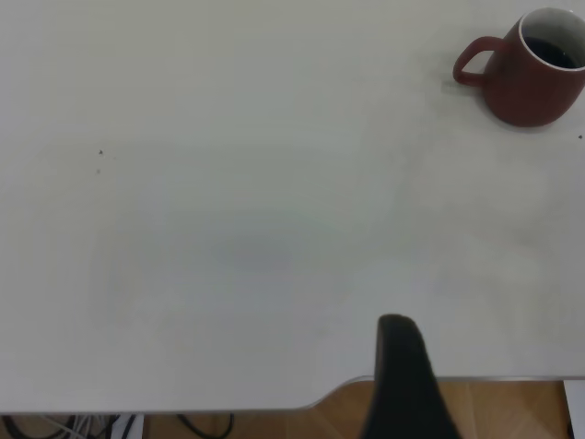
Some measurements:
[INFO] pixel [312, 124] depth value: 567 mm
[INFO] pixel [97, 243] depth value: 494 mm
[INFO] pixel [391, 57] depth value: 613 mm
[INFO] pixel [520, 44] depth value: 512 mm
[INFO] pixel [523, 428] depth value: 1166 mm
